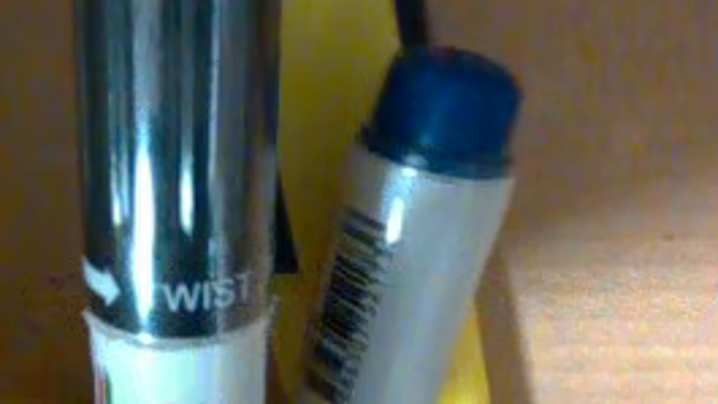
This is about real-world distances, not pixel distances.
> Give an estimate of the distance between the spot at [136, 256] and the spot at [640, 380]. Roughly is fine.
Going straight from the spot at [136, 256] to the spot at [640, 380] covers 9 cm.
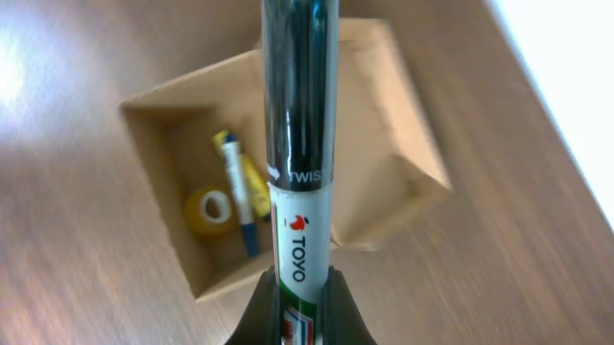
> Give an estimate of the distance between the spot at [251, 103] and the spot at [35, 170]. Roughly is fine.
Going straight from the spot at [251, 103] to the spot at [35, 170] covers 27 cm.
